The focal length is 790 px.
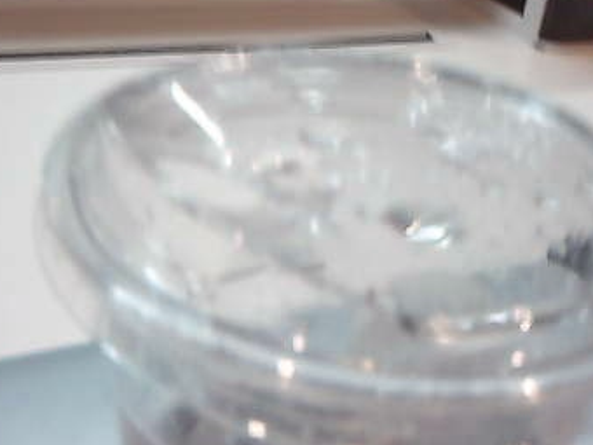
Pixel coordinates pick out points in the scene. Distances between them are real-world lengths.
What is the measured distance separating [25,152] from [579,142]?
30.9 centimetres

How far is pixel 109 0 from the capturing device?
2.012 feet

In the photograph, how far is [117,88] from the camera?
46.1 cm

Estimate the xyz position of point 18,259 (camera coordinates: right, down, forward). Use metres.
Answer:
(-0.114, 0.015, 0.327)

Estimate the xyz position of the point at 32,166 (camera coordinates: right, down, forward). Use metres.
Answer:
(-0.131, -0.028, 0.391)

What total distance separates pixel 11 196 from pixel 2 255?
0.154 ft

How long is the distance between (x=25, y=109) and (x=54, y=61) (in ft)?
0.234

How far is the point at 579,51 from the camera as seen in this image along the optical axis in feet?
2.043

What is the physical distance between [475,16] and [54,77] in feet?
1.212

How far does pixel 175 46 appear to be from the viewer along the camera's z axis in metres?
0.547

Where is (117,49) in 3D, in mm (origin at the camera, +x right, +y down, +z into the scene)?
(-121, -117, 531)

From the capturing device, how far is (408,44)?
0.601 meters

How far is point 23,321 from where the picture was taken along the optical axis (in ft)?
0.975

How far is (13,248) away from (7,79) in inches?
6.96

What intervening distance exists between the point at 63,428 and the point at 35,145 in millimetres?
216

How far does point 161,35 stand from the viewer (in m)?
0.561

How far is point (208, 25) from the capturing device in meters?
0.589

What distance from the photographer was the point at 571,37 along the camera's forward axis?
2.013 ft
